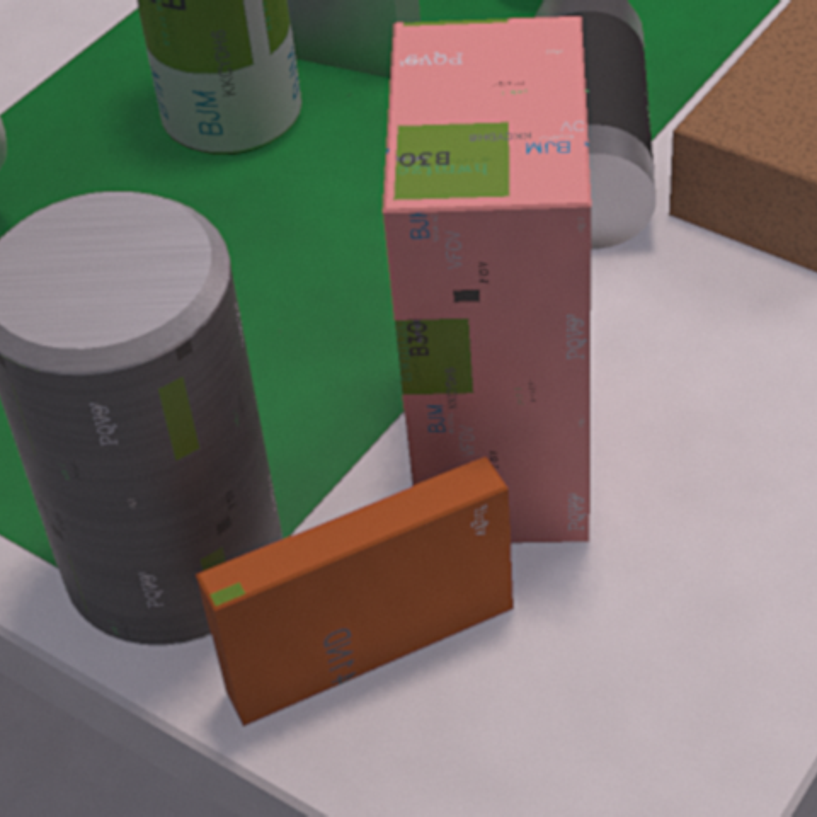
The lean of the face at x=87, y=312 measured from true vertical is 90 deg.
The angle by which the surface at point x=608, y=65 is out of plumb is 71 deg.
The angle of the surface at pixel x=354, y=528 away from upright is 90 deg.
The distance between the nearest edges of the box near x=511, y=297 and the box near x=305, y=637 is 0.012m.
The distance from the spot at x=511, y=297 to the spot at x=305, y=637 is 0.109m.
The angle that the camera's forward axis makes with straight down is 43 deg.
